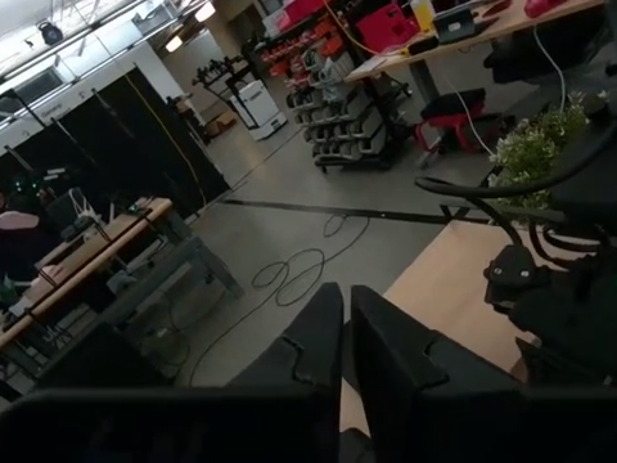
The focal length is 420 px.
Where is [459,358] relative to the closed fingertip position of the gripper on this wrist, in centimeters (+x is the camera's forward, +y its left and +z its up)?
(-4.3, -1.4, 0.0)

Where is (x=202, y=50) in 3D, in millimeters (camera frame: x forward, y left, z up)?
(4904, 1248, 2126)

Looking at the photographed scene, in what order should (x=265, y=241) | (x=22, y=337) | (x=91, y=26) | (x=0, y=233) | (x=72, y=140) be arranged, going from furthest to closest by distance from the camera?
(x=91, y=26)
(x=72, y=140)
(x=265, y=241)
(x=0, y=233)
(x=22, y=337)

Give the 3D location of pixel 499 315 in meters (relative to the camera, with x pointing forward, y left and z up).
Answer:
(0.415, -0.192, -0.084)

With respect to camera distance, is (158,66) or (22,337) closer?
(22,337)

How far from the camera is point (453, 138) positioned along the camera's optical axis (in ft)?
9.539

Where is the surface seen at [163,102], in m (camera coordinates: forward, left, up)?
(4.343, 1.507, 1.347)

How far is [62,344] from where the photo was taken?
2.453m

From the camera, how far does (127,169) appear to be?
4054 mm

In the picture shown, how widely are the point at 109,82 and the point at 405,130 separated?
2.840 meters

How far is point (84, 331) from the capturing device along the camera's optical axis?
8.015 ft

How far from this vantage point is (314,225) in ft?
10.354

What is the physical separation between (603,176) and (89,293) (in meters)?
2.719

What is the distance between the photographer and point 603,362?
244 millimetres

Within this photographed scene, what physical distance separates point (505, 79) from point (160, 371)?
2696mm

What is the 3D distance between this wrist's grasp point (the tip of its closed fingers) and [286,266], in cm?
278.7

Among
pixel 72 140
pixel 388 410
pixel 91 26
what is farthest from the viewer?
pixel 91 26

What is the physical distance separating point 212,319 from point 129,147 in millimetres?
2209

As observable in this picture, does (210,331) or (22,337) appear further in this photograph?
(210,331)

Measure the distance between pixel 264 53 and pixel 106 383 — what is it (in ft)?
9.263

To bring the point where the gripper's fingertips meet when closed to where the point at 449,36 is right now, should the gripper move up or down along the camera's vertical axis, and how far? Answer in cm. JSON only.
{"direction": "up", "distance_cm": 104.4}

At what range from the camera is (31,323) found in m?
2.113

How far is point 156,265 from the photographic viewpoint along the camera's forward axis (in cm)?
279.8

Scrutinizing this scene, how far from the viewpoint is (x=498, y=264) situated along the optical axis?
321 mm

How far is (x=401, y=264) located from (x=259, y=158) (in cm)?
352.0

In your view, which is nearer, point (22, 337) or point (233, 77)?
point (22, 337)

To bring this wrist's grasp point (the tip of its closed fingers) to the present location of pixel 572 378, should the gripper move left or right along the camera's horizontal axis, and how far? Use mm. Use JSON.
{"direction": "right", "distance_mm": 155}
